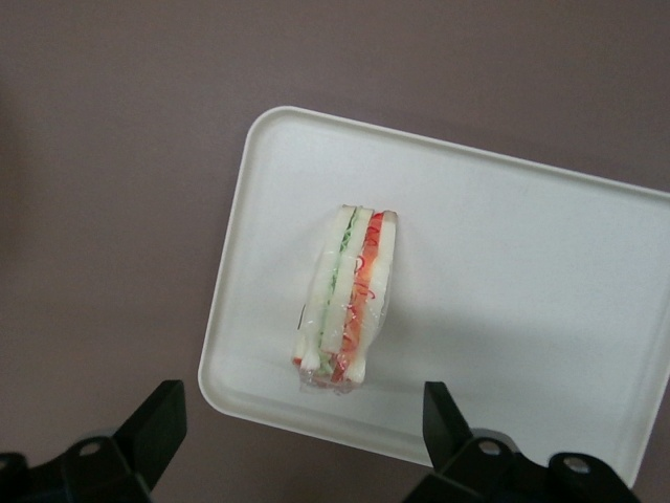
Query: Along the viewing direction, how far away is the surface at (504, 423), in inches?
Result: 13.6 inches.
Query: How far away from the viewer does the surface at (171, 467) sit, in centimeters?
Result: 37.1 centimeters.
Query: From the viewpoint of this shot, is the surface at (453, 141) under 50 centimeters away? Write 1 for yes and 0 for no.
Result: 1
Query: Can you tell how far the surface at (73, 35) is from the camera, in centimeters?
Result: 34.3 centimeters.
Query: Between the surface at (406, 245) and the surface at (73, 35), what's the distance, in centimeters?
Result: 33.4 centimeters.
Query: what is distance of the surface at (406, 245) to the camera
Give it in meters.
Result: 0.339 meters.
